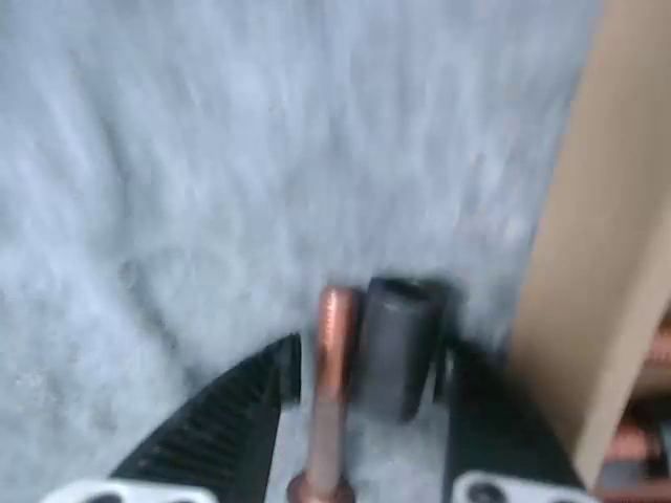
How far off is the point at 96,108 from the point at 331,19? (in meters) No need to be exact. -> 0.05 meters
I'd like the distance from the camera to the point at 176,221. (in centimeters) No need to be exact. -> 11 centimeters
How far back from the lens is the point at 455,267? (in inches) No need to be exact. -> 5 inches
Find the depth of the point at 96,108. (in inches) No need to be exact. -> 4 inches
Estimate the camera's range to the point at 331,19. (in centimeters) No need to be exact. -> 9 centimeters
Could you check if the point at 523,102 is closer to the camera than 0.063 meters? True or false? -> false
